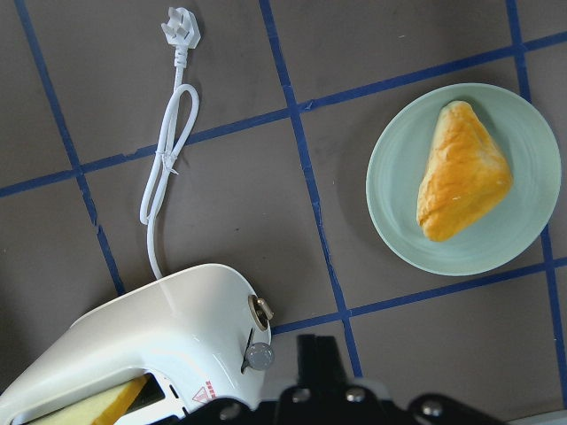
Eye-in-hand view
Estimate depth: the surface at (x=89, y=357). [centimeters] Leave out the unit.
32.8
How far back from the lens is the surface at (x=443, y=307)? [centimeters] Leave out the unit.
47.6
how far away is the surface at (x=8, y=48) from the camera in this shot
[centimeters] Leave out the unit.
42.8
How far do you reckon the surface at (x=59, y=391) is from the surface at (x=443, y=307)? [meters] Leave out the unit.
0.393
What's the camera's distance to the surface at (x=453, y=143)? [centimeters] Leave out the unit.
39.8
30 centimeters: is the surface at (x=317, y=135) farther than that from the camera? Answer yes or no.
yes
